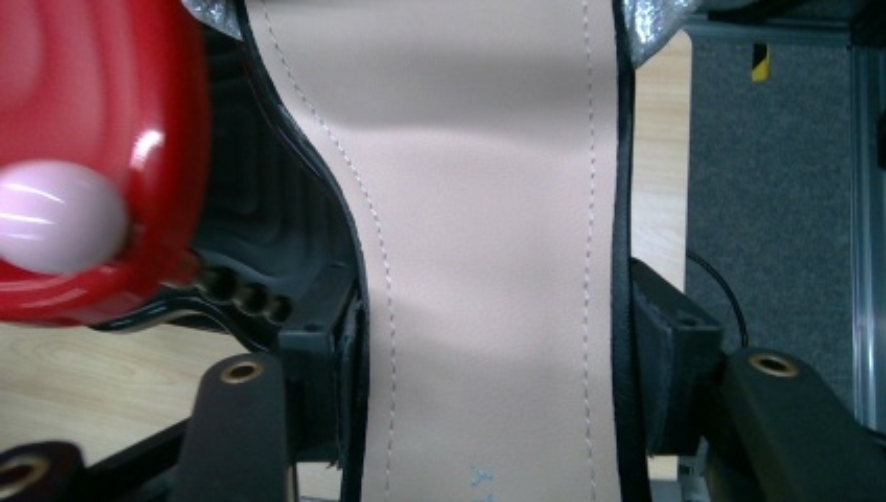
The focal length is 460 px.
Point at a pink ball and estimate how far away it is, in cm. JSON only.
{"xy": [53, 224], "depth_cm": 11.5}
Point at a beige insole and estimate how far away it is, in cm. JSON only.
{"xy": [481, 157], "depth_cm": 7.5}
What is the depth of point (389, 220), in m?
0.07
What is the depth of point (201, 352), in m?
0.47
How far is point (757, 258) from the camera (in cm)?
99.8
